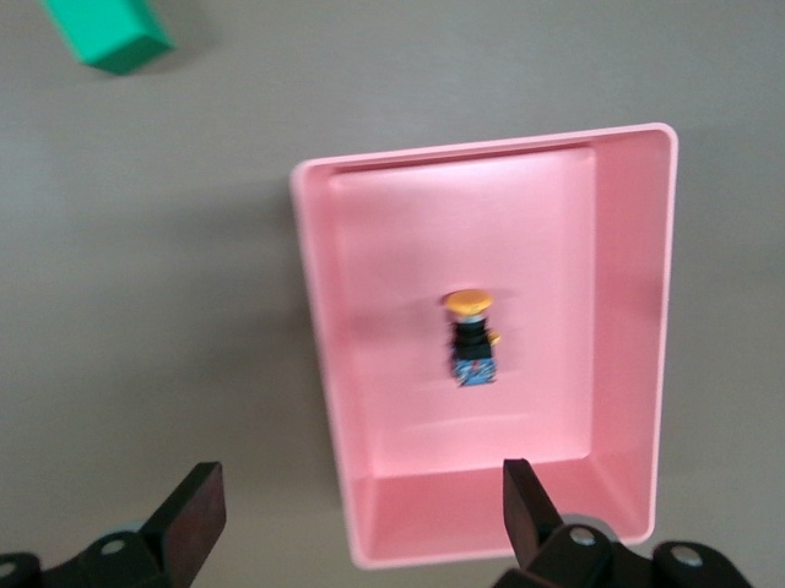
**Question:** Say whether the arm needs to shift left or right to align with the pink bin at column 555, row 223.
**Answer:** Right.

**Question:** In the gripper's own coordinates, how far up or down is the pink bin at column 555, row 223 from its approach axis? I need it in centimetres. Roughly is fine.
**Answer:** Up: 9 centimetres.

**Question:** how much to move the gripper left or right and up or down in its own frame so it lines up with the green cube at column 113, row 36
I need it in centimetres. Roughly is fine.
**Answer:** Left: 18 centimetres / up: 22 centimetres.

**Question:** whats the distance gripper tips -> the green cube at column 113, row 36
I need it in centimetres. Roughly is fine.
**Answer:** 34 centimetres.

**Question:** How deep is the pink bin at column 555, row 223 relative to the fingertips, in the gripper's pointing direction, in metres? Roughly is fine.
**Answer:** 0.26 metres.

